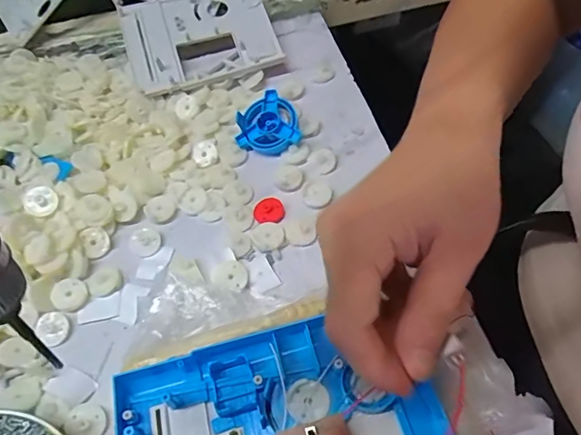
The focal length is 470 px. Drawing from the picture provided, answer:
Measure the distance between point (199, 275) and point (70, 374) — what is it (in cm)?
10.1

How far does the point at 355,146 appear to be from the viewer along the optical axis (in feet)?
1.281

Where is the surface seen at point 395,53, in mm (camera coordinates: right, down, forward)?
(204, -317, 916)

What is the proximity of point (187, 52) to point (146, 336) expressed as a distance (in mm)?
311

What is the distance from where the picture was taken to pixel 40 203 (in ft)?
1.142

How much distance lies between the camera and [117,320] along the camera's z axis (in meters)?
0.319

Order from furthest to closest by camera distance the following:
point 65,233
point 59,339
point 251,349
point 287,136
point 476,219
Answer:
point 287,136 > point 65,233 > point 59,339 > point 251,349 > point 476,219

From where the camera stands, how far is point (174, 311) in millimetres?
298

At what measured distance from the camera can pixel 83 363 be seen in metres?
0.301

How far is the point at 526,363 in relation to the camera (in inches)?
13.17

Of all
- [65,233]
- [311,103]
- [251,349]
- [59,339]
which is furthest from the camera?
[311,103]

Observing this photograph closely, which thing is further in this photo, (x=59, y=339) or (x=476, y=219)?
(x=59, y=339)

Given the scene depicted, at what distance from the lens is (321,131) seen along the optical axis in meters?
0.406

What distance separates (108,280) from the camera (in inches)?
13.08

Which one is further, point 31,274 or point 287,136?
point 287,136

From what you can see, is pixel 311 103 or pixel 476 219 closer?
pixel 476 219

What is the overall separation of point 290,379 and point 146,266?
147 millimetres

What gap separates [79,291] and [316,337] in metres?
0.178

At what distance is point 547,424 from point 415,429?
0.274 ft

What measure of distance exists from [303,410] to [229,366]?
0.048 metres

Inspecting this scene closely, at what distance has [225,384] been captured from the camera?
255mm

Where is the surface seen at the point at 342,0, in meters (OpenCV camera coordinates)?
(0.058, -0.241, 0.529)

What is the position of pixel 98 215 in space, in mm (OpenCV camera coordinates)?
(-145, -1, 356)
